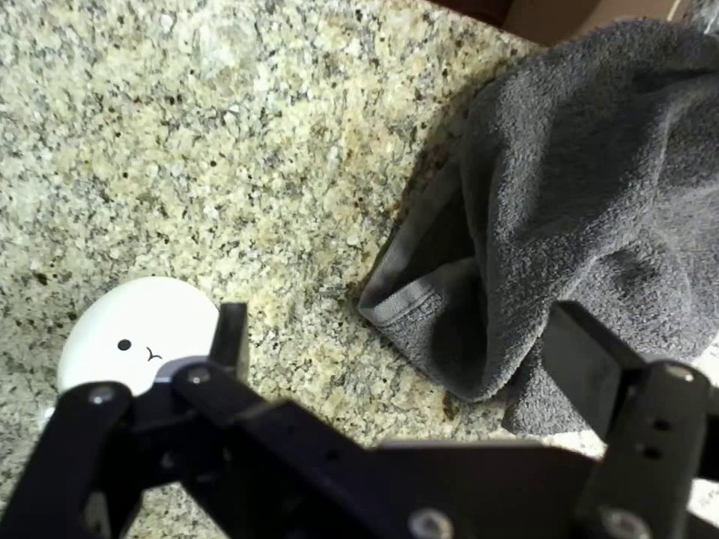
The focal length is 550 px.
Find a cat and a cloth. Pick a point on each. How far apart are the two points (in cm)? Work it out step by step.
Cat: pixel (144, 319), depth: about 38.1 cm
Cloth: pixel (610, 195), depth: about 37.2 cm
Difference across the image: about 32.8 cm
Depth difference = 38.1 - 37.2 = 0.9 cm
Straight-line distance = sqrt(difference across the image^2 + depth difference^2) = sqrt(32.8^2 + 0.9^2) = 32.8 cm
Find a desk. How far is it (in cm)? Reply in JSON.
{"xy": [189, 165], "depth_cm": 45.7}
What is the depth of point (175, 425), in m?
0.111
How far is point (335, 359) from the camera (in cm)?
49.1
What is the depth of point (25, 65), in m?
0.443
